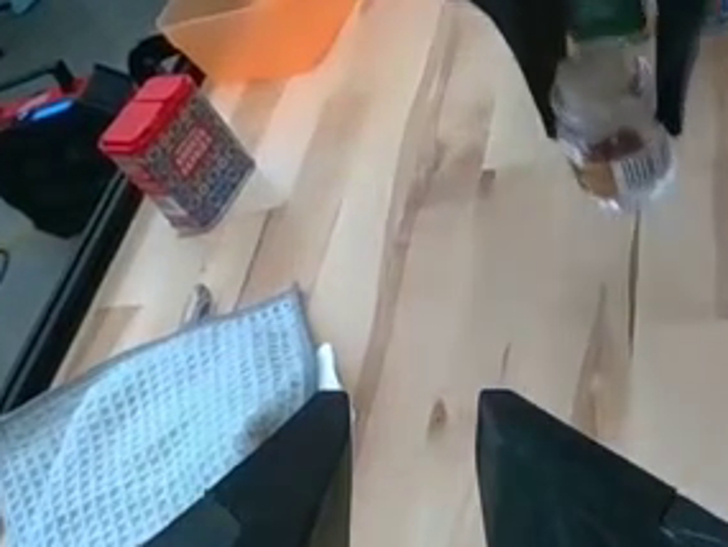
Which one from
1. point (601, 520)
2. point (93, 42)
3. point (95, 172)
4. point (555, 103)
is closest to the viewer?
point (601, 520)

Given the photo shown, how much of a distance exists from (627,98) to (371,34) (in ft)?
1.111

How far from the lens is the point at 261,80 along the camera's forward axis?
651 mm

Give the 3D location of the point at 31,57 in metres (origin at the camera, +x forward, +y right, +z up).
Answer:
(3.653, -1.488, 0.966)

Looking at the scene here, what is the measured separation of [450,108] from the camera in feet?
1.699

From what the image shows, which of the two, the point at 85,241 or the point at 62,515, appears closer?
the point at 62,515

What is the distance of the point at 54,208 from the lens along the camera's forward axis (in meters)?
2.372

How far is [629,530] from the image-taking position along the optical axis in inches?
2.69

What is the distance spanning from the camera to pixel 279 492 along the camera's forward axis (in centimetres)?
7.4

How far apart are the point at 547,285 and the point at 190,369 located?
0.629 ft

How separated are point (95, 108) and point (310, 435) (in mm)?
2070

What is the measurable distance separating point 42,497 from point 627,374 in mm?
294

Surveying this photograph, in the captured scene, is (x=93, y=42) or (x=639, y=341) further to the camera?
(x=93, y=42)

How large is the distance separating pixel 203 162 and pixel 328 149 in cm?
8.3

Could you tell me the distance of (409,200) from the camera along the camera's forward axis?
482 mm

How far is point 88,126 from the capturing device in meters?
2.059

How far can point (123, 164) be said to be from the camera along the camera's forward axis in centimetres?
52.5

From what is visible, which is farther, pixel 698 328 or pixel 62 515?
pixel 62 515

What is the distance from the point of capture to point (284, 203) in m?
0.536

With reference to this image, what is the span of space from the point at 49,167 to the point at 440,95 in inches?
75.71

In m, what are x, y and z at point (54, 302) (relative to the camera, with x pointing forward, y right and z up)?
(0.558, -0.211, -0.020)

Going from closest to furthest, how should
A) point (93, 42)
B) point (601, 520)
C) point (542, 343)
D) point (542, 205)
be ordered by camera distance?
point (601, 520) < point (542, 343) < point (542, 205) < point (93, 42)

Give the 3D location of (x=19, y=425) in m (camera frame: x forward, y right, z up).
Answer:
(0.455, -0.193, -0.085)
